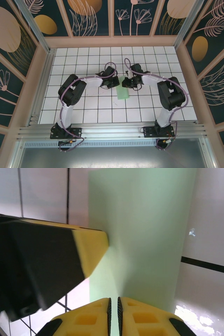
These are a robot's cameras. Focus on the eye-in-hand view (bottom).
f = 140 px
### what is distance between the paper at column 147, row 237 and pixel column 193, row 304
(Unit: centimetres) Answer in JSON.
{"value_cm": 5.7}

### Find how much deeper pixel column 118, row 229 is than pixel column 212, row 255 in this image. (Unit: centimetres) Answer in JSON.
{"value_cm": 3.3}

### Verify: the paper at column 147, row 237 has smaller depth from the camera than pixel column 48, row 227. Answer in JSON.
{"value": false}

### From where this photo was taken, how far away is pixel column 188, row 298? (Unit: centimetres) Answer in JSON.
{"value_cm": 9.6}

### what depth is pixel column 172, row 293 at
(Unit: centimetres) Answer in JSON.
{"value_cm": 10.1}

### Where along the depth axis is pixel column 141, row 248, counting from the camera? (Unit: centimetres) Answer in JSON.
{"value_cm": 10.9}

